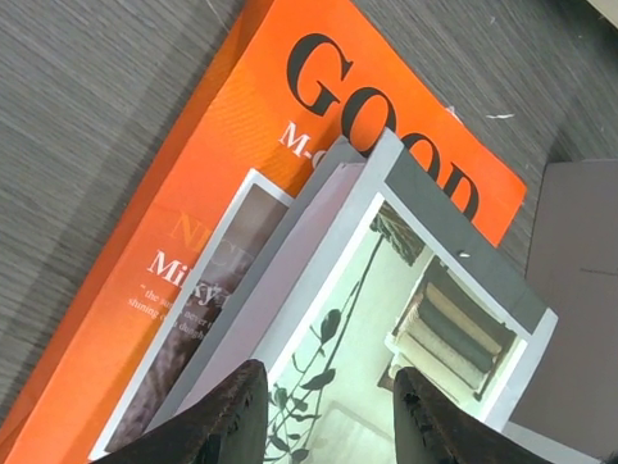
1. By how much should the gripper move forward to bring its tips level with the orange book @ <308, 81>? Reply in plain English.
The gripper's remaining advance to be level with the orange book @ <308, 81> is 14.5 cm.
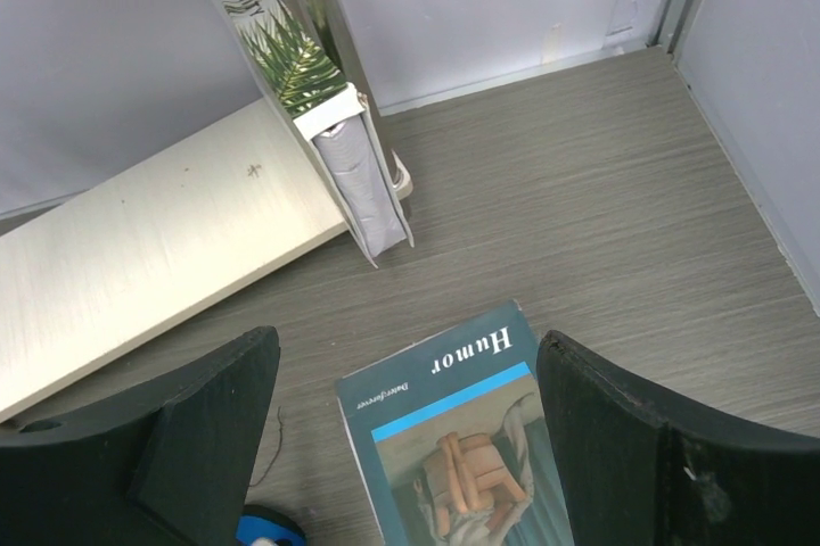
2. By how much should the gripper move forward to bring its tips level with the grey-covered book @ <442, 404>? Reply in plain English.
The gripper's remaining advance to be level with the grey-covered book @ <442, 404> is 9.8 cm.
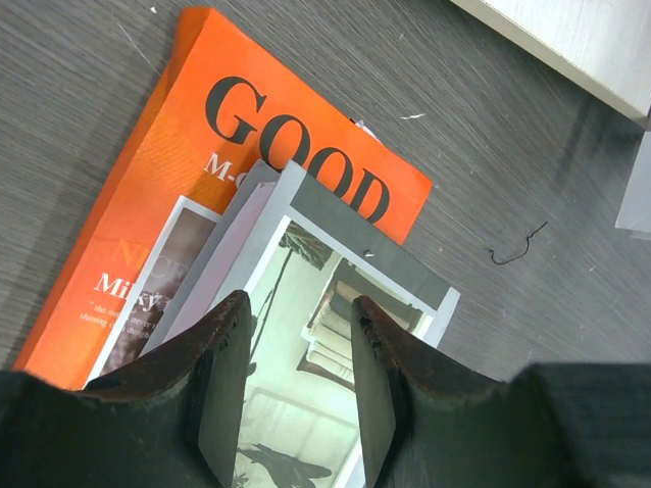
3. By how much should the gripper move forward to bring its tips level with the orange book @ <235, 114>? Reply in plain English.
The gripper's remaining advance to be level with the orange book @ <235, 114> is 11.4 cm.
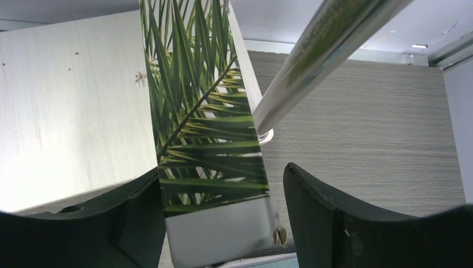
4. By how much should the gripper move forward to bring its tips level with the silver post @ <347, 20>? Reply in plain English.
The gripper's remaining advance to be level with the silver post @ <347, 20> is 1.0 cm.
